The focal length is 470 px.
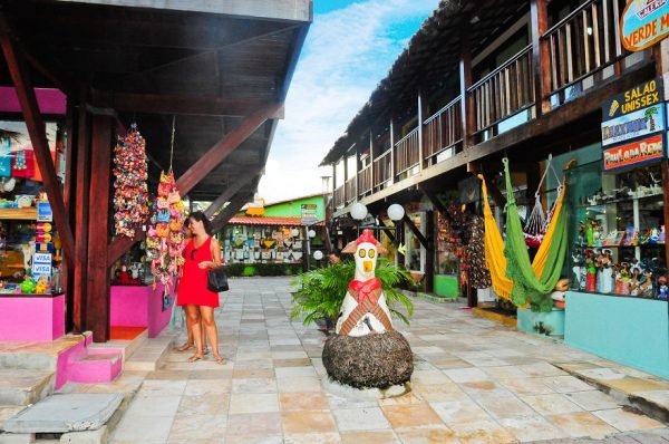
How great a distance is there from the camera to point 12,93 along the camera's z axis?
5289 mm

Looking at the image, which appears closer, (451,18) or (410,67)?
(451,18)

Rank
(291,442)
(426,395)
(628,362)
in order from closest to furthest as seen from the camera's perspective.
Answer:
1. (291,442)
2. (426,395)
3. (628,362)

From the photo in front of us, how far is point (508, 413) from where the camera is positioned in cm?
397

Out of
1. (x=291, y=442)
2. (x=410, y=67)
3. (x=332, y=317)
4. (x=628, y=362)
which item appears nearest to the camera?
(x=291, y=442)

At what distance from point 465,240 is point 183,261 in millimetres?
6058

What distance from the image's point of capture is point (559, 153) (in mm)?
7461

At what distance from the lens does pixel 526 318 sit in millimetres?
7332

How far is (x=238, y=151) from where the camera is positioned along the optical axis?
9.70 metres

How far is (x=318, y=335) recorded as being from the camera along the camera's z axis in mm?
7344

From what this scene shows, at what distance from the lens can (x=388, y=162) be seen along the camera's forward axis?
13672 millimetres

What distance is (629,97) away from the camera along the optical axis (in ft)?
15.7

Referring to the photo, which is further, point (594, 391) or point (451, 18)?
point (451, 18)

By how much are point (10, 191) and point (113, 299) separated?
6.50 feet

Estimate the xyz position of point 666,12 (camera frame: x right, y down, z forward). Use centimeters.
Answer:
(306, -193, 434)

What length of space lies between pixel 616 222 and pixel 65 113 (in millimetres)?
6852

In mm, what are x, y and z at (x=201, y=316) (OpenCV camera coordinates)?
(-1595, 1128, 5629)

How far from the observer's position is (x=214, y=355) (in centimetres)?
546

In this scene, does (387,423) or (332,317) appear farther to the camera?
(332,317)

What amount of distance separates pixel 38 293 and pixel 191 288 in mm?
1515

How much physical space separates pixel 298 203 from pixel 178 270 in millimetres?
24328

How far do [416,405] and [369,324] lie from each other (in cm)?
84

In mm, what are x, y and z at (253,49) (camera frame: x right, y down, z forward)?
(-878, -1870, 5105)
